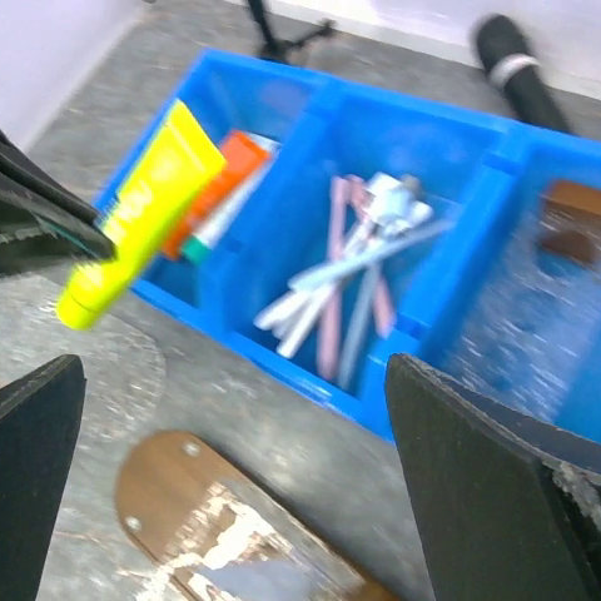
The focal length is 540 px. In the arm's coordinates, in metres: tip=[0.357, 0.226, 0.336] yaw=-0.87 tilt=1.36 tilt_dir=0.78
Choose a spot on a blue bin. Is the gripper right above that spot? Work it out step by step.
Blue bin: pixel (349, 128)
Spot straight below the gripper: (374, 494)
Gap right in the picture ≈ 0.020 m (measured parallel to the ground, though from here the point appears left of the landing spot)
Gap up in the picture ≈ 0.294 m
Picture right, in the arm's axes = (cos(yaw), sin(yaw)) = (cos(-0.87), sin(-0.87)) = (0.645, -0.764)
Picture up, in the arm's axes = (-sin(yaw), cos(yaw)) = (0.764, 0.645)
Move = gap right · picture right + gap up · picture up = 0.020 · (0.645, -0.764) + 0.294 · (0.764, 0.645) = (0.238, 0.174) m
Goal = tip + move = (0.357, 0.226) + (0.238, 0.174) = (0.595, 0.400) m
Length of the move = √(0.238² + 0.174²) = 0.295 m
Lined up (within 0.02 m)? 0.295 ≥ 0.02, so no
